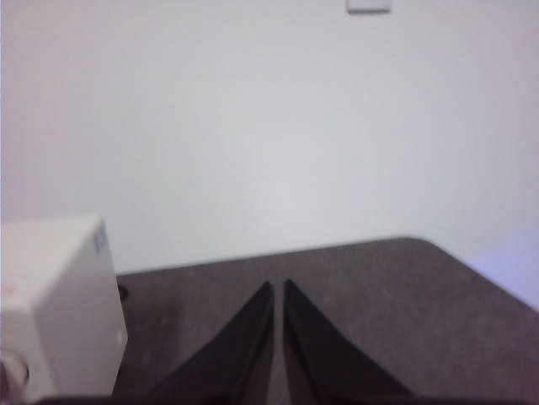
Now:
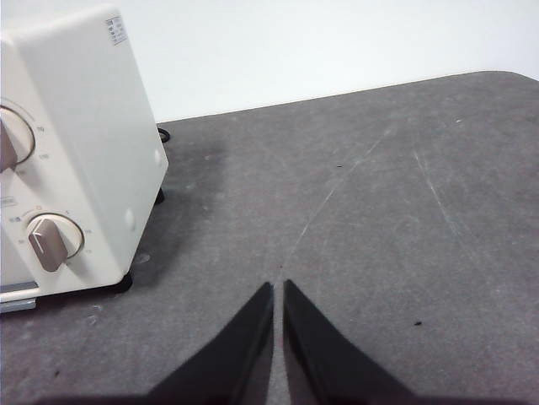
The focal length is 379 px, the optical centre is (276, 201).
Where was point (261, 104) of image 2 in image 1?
[217, 258]
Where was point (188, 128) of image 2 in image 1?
[147, 283]
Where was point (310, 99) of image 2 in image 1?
[261, 255]
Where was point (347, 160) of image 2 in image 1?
hidden
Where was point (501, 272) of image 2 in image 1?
out of view
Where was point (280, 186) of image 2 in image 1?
hidden
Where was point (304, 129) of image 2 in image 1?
hidden
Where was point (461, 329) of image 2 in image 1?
out of view
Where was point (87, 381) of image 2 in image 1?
out of view
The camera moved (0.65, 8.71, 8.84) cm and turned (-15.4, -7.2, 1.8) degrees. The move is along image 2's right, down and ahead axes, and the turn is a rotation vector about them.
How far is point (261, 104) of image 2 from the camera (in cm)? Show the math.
Match in image 1: (217, 258)
Lens distortion: small
Corrected for the turn = (217, 258) rotated by (15.4, 7.2, -1.8) degrees = (266, 156)
Parallax in y = 156 - 104 = 52 px
Pixels from centre = 156 - 201 = -45 px
Depth = (focal length × move down - pixels from centre × move ahead) / parallax = (379 × 8.71 - (-45) × 8.84) / 52 = (3301.09 - (-397.8)) / 52 = 3698.89 / 52 = 71.1 cm
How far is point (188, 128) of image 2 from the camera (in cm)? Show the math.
Match in image 1: (147, 283)
Lens distortion: small
Corrected for the turn = (147, 283) rotated by (15.4, 7.2, -1.8) degrees = (202, 182)
Parallax in y = 182 - 128 = 54 px
Pixels from centre = 182 - 201 = -19 px
Depth = (focal length × move down - pixels from centre × move ahead) / parallax = (379 × 8.71 - (-19) × 8.84) / 54 = (3301.09 - (-167.96)) / 54 = 3469.05 / 54 = 64.2 cm
